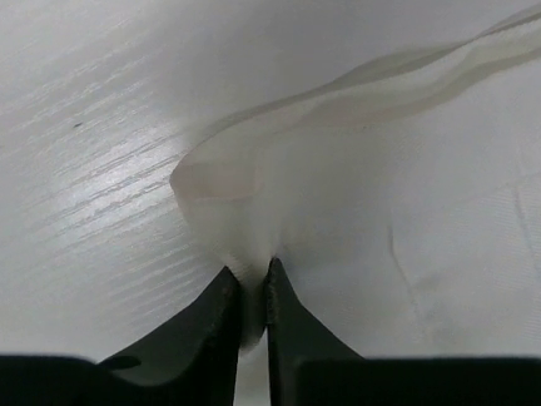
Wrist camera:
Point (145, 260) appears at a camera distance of 15.1 centimetres.
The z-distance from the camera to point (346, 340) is 15.9 centimetres.
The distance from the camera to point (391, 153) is 14.0 centimetres.
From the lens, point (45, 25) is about 12.9 centimetres away.
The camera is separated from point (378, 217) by 14.6 centimetres.
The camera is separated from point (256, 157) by 14.0 centimetres.
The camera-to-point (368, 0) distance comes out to 12.8 centimetres.
